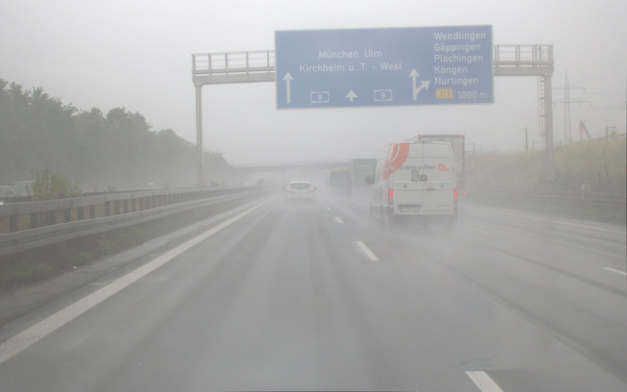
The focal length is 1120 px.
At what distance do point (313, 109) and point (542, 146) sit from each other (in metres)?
13.8

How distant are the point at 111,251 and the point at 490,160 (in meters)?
47.1

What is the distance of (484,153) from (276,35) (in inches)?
560

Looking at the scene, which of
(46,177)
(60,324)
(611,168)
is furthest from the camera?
(611,168)

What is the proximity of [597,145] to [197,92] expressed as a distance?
23.7 meters

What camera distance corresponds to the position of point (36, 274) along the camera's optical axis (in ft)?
52.9

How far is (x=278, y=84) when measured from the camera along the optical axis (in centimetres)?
6663

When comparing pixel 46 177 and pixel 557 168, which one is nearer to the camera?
pixel 46 177

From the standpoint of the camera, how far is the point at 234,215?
6676 centimetres

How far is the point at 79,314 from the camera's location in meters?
12.4

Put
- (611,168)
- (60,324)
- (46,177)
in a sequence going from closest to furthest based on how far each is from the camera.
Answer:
(60,324)
(46,177)
(611,168)

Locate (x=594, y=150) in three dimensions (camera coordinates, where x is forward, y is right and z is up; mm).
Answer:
(65874, 16678, 2452)

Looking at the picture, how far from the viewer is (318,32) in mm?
66681

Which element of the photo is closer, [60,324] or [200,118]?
[60,324]

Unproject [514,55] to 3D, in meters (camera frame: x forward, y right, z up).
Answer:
(66.21, 11.99, 8.00)

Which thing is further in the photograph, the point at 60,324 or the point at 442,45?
the point at 442,45

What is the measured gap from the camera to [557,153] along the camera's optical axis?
66.1m

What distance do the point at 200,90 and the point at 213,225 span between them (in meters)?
8.04

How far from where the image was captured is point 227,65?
66.4 m

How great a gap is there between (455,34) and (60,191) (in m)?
48.7

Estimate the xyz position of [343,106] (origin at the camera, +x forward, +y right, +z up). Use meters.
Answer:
(66.57, 1.87, 5.07)

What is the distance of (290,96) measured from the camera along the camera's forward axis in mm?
66710

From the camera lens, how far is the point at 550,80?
2594 inches
